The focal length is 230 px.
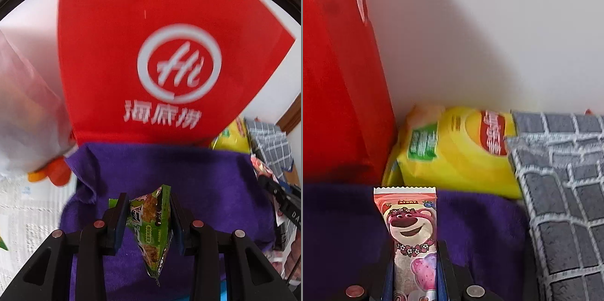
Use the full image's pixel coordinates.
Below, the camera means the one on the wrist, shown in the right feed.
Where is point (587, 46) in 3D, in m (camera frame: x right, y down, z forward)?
(0.175, -0.138, 0.242)

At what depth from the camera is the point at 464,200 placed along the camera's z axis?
19.7 cm

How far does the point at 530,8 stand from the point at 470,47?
87 millimetres

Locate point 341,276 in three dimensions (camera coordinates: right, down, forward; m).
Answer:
(-0.095, 0.108, 0.164)

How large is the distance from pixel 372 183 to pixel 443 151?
0.07m

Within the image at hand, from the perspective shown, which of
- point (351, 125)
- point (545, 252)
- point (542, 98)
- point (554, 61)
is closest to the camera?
point (545, 252)

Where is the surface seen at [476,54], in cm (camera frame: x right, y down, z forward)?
(3.0, -11.2, 25.5)

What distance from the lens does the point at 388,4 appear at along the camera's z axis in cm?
20.8

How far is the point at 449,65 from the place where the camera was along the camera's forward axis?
0.858ft

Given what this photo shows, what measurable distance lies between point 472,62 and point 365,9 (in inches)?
5.18

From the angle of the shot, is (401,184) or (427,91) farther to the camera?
(427,91)

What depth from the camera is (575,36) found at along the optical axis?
0.771 feet

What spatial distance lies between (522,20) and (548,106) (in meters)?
0.12

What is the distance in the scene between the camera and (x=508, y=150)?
0.669 ft

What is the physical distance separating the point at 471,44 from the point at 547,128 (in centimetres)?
12.2

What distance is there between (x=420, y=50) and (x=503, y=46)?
0.10m

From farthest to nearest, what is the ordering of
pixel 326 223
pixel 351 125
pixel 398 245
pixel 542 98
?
pixel 542 98, pixel 326 223, pixel 351 125, pixel 398 245

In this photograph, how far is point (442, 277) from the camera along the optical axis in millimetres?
79

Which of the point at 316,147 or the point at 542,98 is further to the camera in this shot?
the point at 542,98

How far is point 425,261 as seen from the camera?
0.09 metres

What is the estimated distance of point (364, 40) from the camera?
7.00 inches

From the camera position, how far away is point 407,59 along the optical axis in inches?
9.94

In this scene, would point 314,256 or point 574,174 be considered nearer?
point 314,256
